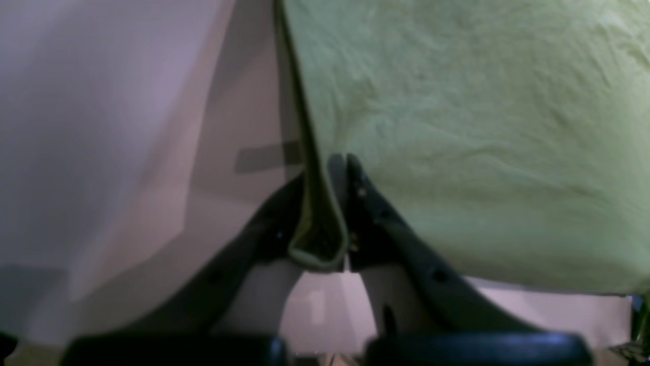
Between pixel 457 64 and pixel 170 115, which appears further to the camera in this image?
pixel 457 64

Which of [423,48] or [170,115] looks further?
[423,48]

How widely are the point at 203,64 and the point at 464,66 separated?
0.165m

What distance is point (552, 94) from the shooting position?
20.7 cm

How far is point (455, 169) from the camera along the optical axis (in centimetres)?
17.3

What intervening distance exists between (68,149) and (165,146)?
40mm

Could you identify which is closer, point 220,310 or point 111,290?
point 220,310

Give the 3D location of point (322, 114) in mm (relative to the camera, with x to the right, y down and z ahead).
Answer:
(-4, -39, 149)

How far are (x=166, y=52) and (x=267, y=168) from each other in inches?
3.04

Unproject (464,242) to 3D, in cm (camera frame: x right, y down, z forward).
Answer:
(8.3, 3.5, 17.0)

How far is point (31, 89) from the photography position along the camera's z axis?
120 millimetres

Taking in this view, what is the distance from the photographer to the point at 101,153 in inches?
5.03

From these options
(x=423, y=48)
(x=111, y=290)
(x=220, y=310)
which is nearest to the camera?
(x=220, y=310)

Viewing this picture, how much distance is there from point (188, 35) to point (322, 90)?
7.5cm

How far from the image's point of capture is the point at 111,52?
131 mm

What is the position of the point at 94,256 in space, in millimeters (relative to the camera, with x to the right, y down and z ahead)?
(-108, 32, 124)

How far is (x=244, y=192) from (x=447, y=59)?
15.6cm

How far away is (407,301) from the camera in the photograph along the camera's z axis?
0.214 ft

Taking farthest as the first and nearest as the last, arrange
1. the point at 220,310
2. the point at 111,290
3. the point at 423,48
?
the point at 423,48
the point at 111,290
the point at 220,310

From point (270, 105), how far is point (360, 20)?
3.07 inches

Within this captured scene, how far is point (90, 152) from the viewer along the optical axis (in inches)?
4.97

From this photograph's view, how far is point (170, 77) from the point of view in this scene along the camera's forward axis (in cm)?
13.9

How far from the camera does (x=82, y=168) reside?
12.5cm
